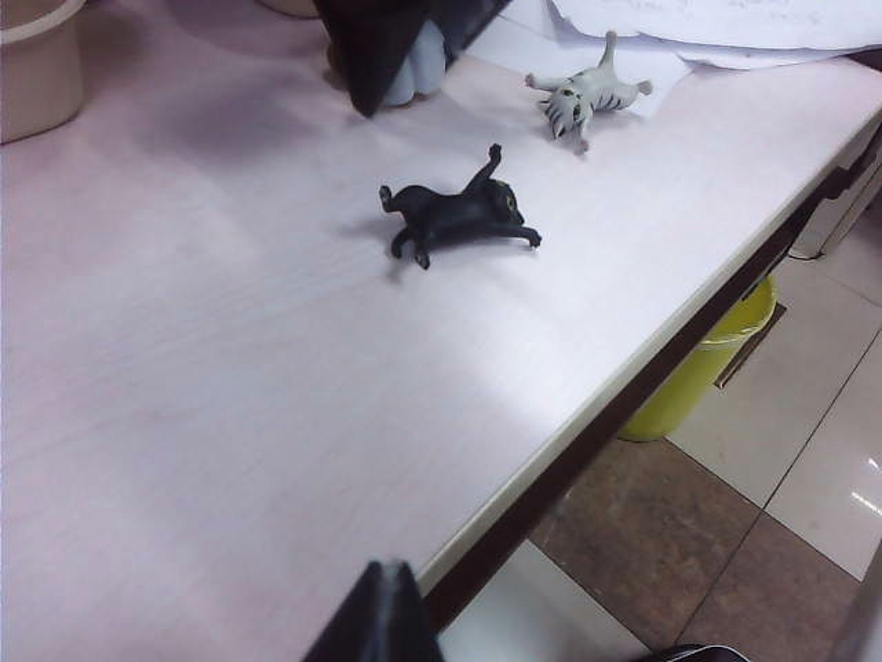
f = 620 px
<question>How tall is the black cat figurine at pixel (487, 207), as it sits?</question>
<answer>0.6 in</answer>
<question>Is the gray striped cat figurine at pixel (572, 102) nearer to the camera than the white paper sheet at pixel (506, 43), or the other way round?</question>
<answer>the gray striped cat figurine</answer>
